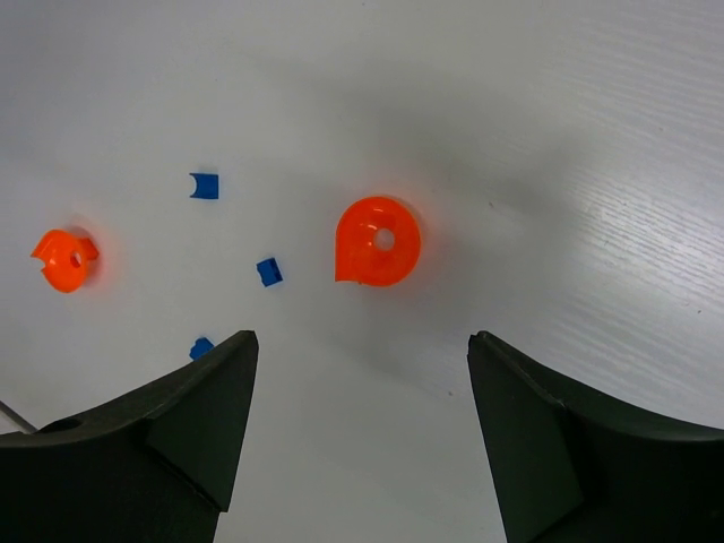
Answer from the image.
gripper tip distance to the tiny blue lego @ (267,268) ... 5.6 inches
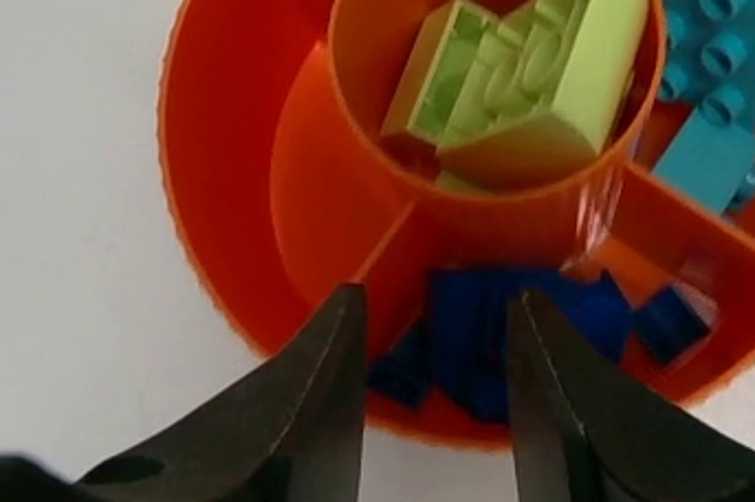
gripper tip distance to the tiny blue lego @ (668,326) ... 3.7 inches
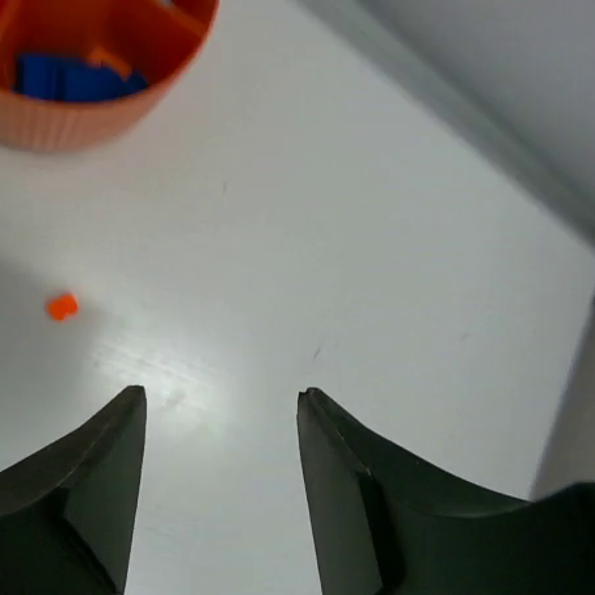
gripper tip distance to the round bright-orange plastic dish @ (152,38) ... 7.6 inches
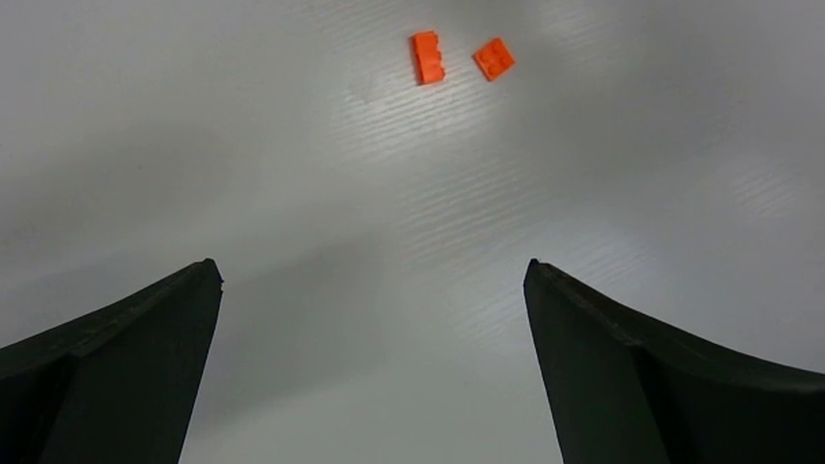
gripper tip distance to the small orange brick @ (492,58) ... 6.3 inches
